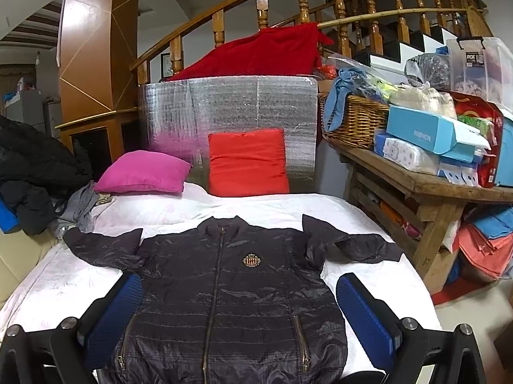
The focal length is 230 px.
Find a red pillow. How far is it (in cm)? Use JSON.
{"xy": [248, 161], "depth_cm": 114.5}
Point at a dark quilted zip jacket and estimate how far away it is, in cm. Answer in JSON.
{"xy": [226, 308], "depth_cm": 45.3}
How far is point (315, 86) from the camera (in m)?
1.057
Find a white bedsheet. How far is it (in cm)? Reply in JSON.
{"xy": [54, 289], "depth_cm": 49.8}
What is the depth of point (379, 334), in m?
0.065
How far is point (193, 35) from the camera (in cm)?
348.3
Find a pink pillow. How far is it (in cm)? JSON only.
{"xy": [143, 172], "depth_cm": 87.9}
